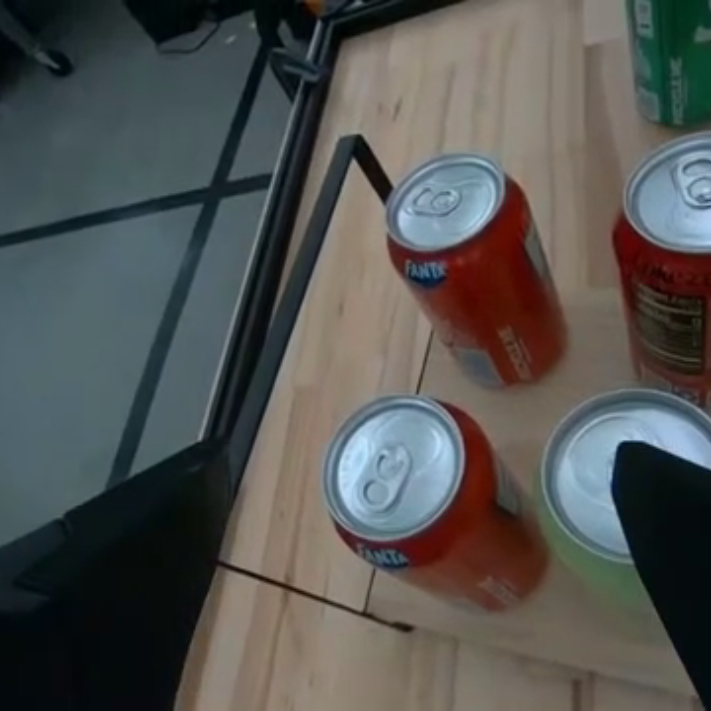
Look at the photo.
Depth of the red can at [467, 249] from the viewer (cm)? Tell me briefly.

It's 26.3 centimeters away.

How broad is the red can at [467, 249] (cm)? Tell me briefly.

I'd put it at 6.1 centimeters.

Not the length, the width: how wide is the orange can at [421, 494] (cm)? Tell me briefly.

roughly 5.9 centimeters

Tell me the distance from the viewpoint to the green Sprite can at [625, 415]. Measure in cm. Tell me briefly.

Approximately 19.9 centimeters.

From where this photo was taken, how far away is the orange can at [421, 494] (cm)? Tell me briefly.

Looks like 21.4 centimeters.

